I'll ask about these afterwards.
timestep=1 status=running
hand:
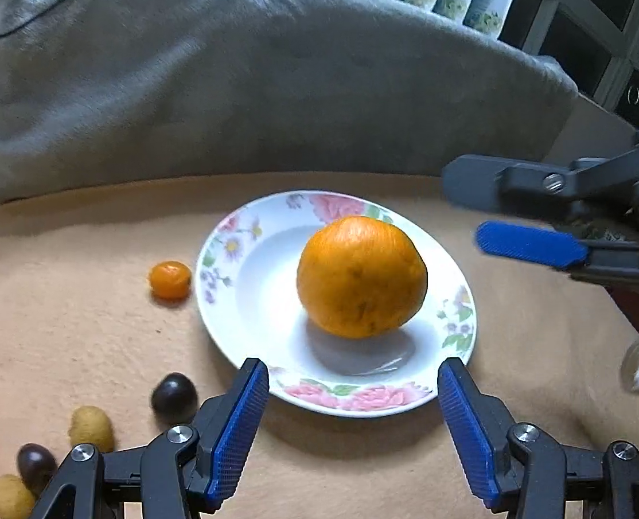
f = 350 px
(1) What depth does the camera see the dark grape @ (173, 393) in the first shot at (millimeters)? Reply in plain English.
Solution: Close to 151 mm.
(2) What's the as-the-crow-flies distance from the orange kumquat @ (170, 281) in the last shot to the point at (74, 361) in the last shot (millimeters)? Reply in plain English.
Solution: It comes to 80 mm.
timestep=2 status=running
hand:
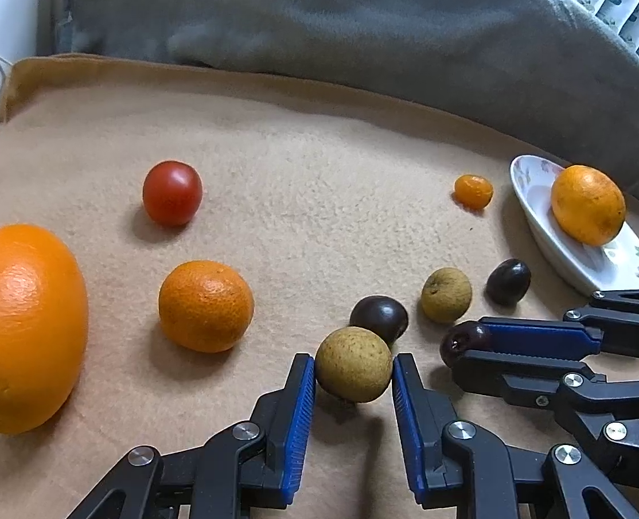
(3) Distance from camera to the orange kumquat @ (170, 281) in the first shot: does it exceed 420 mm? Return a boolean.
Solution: false
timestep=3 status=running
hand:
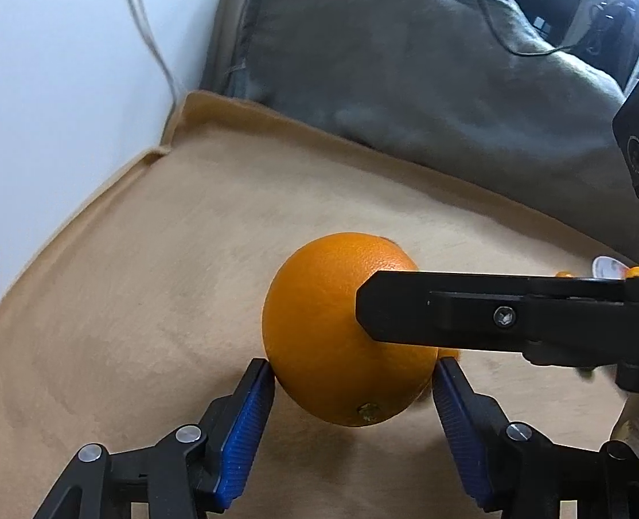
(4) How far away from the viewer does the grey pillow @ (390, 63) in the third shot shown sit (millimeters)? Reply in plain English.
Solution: Close to 281 mm.
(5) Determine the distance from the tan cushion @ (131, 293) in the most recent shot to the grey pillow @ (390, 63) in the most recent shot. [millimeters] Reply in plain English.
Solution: About 277 mm apart.
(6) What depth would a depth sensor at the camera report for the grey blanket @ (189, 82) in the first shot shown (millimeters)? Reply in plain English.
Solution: It's about 215 mm away.
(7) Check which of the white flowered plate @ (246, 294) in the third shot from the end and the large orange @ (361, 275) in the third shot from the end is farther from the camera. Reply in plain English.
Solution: The white flowered plate, I'd say.
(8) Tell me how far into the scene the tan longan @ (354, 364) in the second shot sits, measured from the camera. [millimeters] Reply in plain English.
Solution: Estimated at 110 mm.
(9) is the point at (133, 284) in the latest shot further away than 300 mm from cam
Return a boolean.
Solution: false
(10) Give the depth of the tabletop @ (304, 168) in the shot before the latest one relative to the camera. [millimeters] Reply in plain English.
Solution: 214 mm.
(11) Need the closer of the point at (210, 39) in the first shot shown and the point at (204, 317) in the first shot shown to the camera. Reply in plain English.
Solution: That would be the point at (204, 317) in the first shot shown.
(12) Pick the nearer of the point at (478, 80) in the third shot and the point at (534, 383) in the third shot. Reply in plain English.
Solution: The point at (534, 383) in the third shot is nearer.
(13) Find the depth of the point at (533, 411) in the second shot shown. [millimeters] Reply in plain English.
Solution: Estimated at 136 mm.
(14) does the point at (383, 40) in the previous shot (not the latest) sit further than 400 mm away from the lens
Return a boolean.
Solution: false
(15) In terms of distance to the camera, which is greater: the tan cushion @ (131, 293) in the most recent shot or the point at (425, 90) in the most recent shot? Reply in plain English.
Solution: That would be the point at (425, 90) in the most recent shot.
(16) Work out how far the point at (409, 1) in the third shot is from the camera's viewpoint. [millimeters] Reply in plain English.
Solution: 244 mm from the camera.
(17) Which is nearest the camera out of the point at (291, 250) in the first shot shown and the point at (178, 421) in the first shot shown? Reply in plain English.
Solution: The point at (178, 421) in the first shot shown is closer to the camera.
